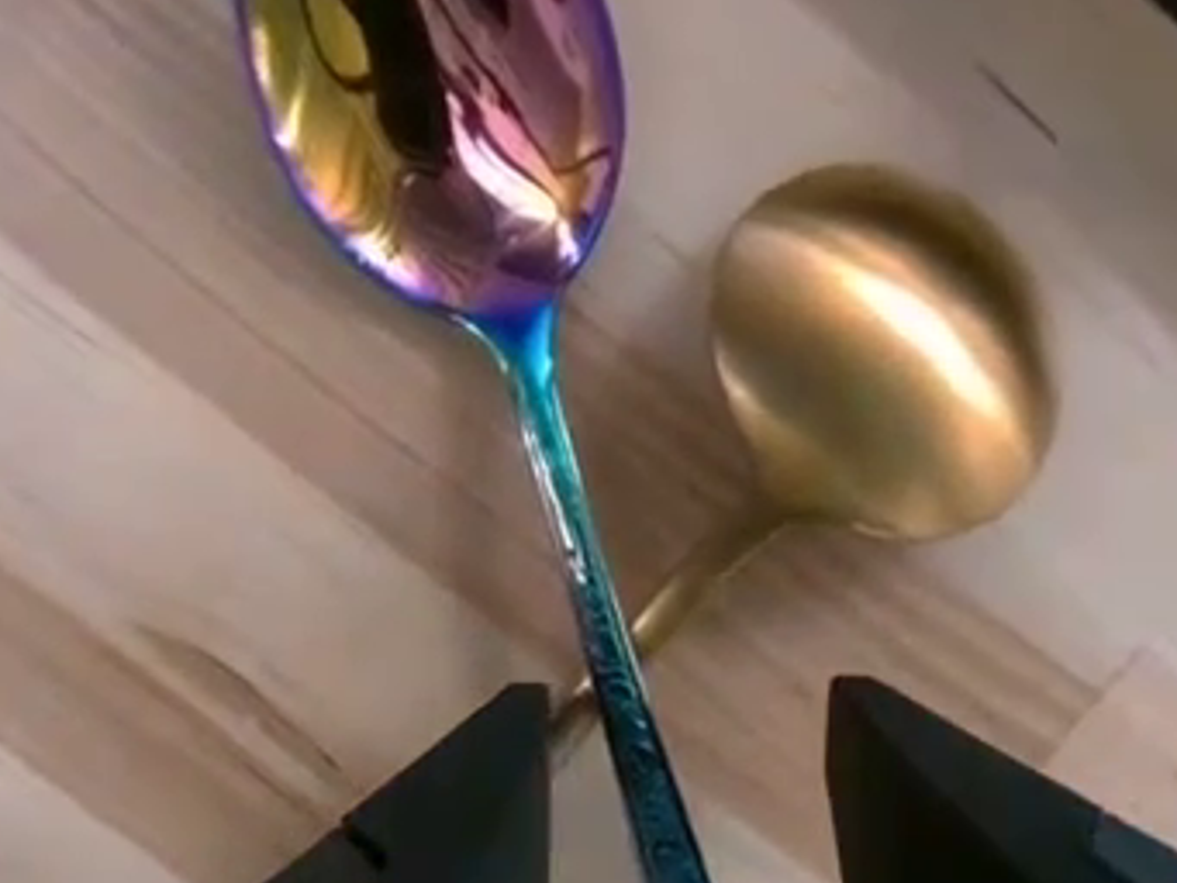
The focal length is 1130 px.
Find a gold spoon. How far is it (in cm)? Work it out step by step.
Location: (878, 343)
Edge pixels: (729, 402), (1032, 471)
Size in the image = √((1032 − 729)² + (471 − 402)²) = 311 px
True size ≈ 3.2 cm
Distance from the camera = focal length × true size / size in the image = 1130 × 3.2 / 311 = 11.6 cm
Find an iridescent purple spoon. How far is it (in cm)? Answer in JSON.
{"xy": [446, 87], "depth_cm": 10.8}
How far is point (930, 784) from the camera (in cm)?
8.0
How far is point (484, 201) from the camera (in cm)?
11.0
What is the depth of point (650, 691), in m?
0.127
